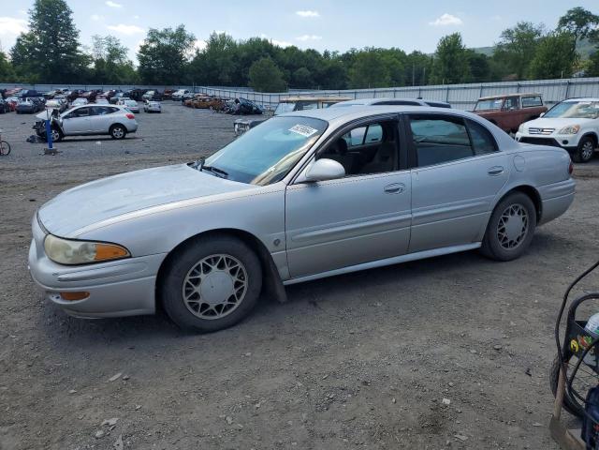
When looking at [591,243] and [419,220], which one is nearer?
[419,220]

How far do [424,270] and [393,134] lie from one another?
1357mm

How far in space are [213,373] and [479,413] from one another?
5.11 feet

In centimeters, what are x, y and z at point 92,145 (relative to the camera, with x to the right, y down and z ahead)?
(-785, -299, 1844)

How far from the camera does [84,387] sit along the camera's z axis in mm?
2910

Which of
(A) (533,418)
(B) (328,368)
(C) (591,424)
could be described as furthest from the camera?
(B) (328,368)

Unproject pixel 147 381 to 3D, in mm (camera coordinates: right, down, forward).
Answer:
(-923, 946, 2957)

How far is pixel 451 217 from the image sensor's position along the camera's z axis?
14.3ft

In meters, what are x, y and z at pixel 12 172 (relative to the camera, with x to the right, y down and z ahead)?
(-6.93, -1.28, 11.77)

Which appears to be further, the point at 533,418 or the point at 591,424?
the point at 533,418

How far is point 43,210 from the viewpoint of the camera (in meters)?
3.88

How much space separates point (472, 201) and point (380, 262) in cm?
108

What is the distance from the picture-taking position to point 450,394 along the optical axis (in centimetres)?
279

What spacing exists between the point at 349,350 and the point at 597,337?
160cm

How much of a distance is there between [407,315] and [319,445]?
160 cm

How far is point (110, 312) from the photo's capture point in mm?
3242

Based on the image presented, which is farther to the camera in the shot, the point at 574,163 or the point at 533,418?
the point at 574,163

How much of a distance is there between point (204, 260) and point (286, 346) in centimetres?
82

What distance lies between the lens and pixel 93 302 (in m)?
3.15

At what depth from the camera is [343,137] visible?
4.19 metres

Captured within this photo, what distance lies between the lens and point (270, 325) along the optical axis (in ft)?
11.9

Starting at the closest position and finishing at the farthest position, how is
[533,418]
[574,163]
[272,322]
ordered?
1. [533,418]
2. [272,322]
3. [574,163]

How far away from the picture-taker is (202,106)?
56312 mm
